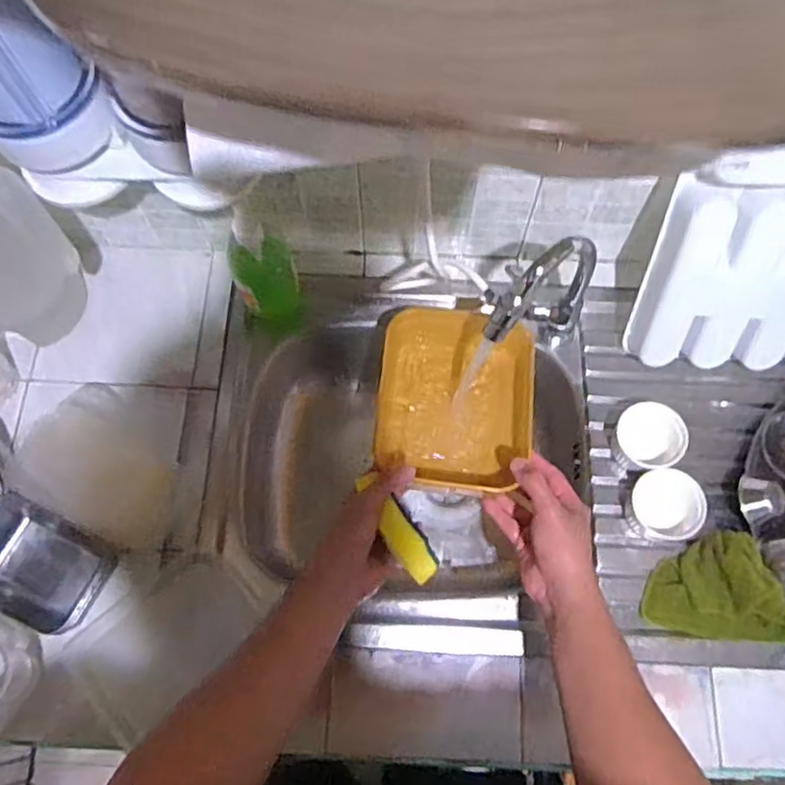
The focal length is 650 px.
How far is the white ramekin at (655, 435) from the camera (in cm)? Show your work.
Edges: (611, 437), (689, 437)
Physical span: about 9.0 cm
Apparent span = 689 - 611 = 78 px
Depth = focal length * physical span / apparent span = 650 * 9.0 / 78 = 75.0 cm
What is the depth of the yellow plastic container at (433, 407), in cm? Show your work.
Edges: (455, 309), (455, 490)
Physical span: about 19.8 cm
Apparent span = 490 - 309 = 181 px
Depth = focal length * physical span / apparent span = 650 * 19.8 / 181 = 71.1 cm
